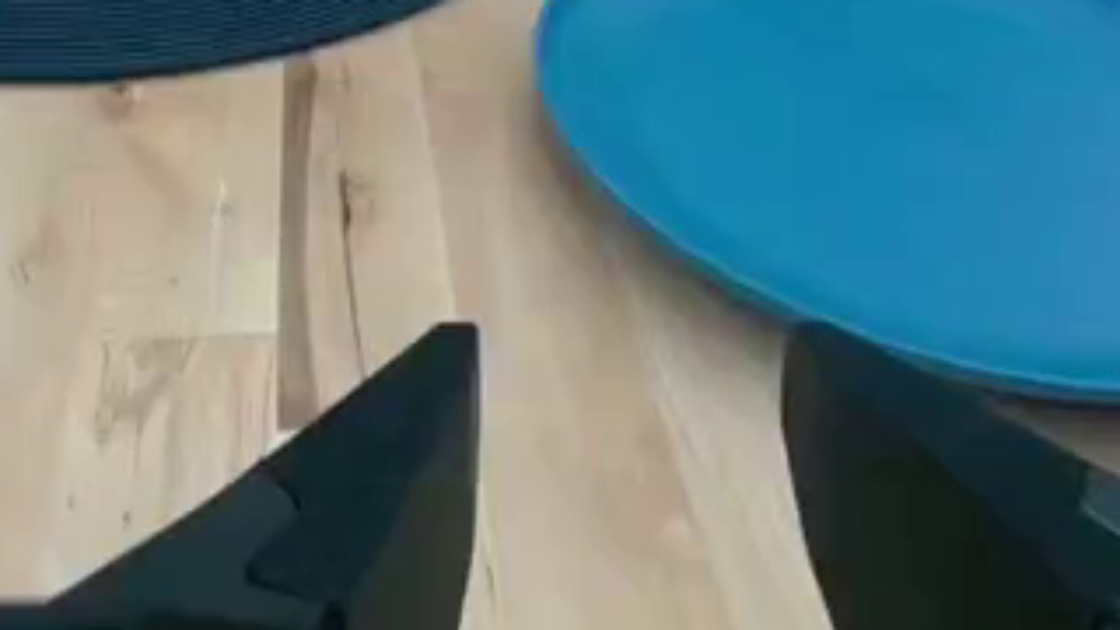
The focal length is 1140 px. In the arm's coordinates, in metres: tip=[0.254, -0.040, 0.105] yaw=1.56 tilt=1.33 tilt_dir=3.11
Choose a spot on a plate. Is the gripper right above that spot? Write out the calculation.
Plate: pixel (946, 141)
Going straight down, the gripper lands: below the image
Error right in the image ≈ 0.137 m
Error up in the image ≈ 0.229 m
Image right, in the arm's axes = (cos(yaw), sin(yaw)) = (cos(1.56), sin(1.56)) = (0.011, 1.000)
Image up, in the arm's axes = (-sin(yaw), cos(yaw)) = (-1.000, 0.011)
Move = error right × image right + error up × image up = 0.137 × (0.011, 1.000) + 0.229 × (-1.000, 0.011) = (-0.227, 0.140) m
New position = tip + move = (0.254, -0.040) + (-0.227, 0.140) = (0.027, 0.100) m
Length of the move = √((-0.227)² + 0.140²) = 0.267 m
Lined up (within 0.02 m)? 0.267 ≥ 0.02, so no
